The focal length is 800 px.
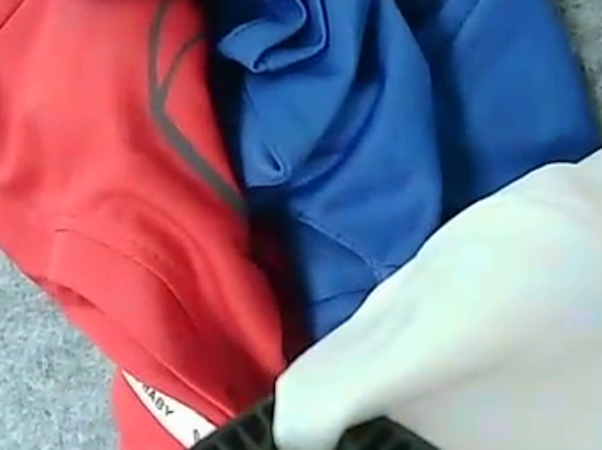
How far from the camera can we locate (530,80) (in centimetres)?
23.6

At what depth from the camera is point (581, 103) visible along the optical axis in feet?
0.77

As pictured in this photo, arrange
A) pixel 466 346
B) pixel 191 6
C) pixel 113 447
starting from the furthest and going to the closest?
pixel 113 447 → pixel 191 6 → pixel 466 346

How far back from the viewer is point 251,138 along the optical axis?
21.5cm

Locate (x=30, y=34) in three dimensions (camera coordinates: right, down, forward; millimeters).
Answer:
(-85, -60, 265)

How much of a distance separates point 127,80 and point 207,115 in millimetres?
24

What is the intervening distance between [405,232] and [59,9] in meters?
0.13

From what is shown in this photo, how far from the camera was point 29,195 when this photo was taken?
0.25 metres

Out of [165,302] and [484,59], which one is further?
[484,59]

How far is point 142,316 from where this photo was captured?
205 mm

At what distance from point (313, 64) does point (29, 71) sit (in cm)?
9.6

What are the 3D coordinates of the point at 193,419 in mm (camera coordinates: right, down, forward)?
(-27, 50, 204)

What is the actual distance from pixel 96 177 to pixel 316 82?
0.06m

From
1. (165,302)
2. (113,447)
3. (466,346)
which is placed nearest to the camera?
(466,346)

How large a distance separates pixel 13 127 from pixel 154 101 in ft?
0.21

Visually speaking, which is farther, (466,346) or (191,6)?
(191,6)

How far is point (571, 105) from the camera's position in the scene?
23.5cm

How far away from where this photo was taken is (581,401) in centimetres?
15.2

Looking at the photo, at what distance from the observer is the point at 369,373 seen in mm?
129

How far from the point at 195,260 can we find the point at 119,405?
0.160 feet

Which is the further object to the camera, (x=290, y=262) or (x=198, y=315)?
(x=290, y=262)

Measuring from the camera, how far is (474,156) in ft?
0.78

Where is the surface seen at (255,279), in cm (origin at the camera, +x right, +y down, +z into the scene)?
(-1.2, 1.5, 21.3)
